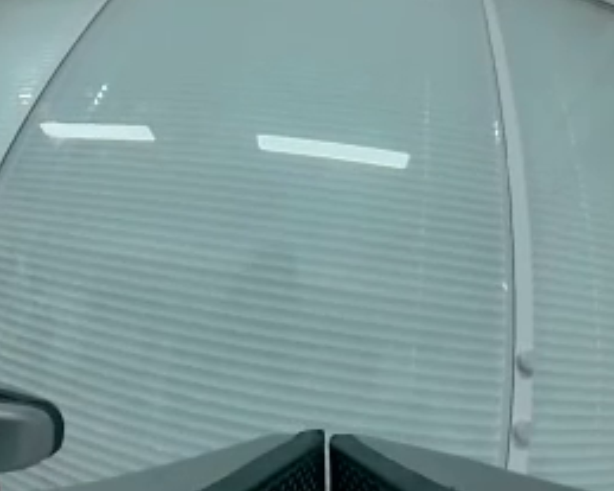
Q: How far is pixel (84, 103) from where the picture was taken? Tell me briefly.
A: Pixel (84, 103) sits 704 millimeters from the camera.
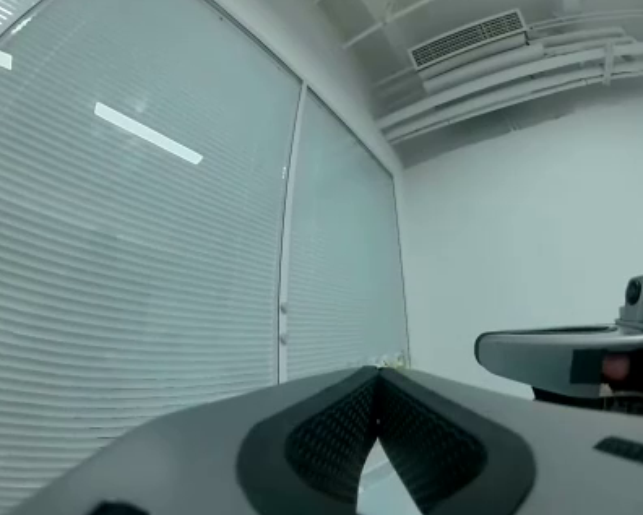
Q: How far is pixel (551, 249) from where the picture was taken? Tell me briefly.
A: Pixel (551, 249) sits 1193 millimeters from the camera.
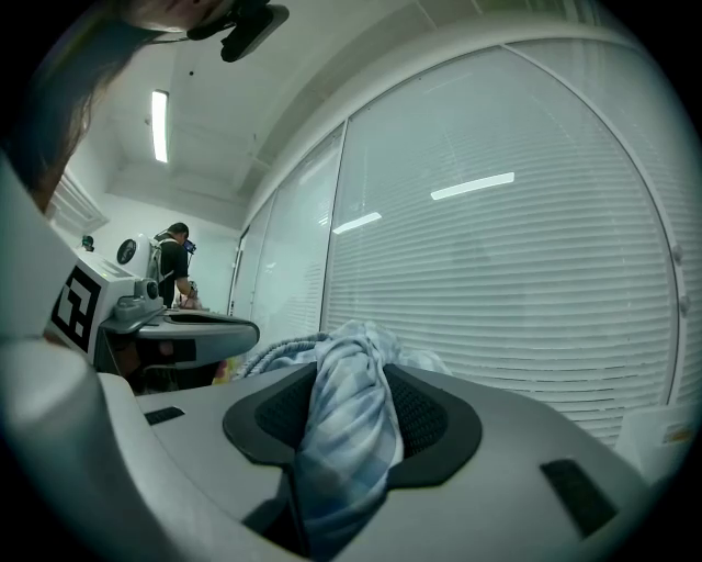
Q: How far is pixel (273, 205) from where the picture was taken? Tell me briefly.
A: Pixel (273, 205) sits 1414 millimeters from the camera.
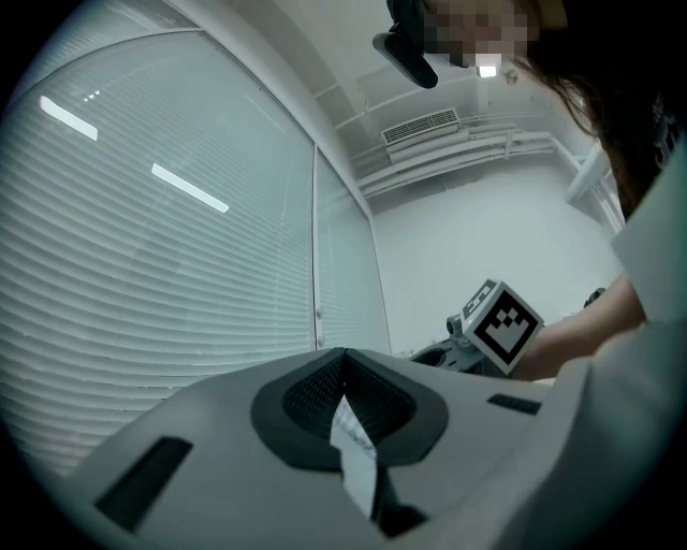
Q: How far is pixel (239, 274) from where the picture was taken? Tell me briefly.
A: Pixel (239, 274) sits 368 millimeters from the camera.
